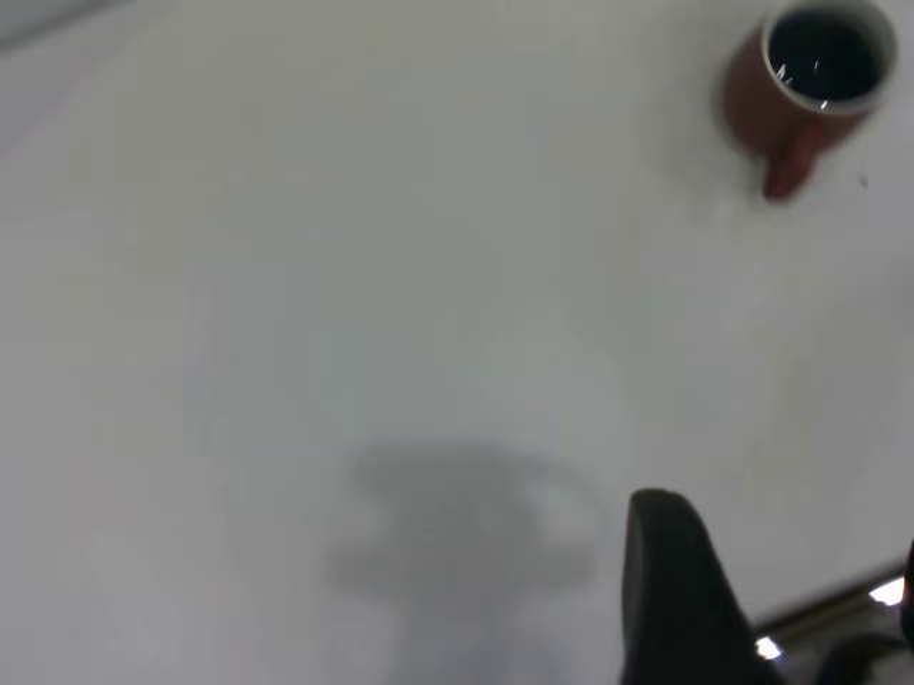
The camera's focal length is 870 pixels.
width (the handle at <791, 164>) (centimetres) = 2.3
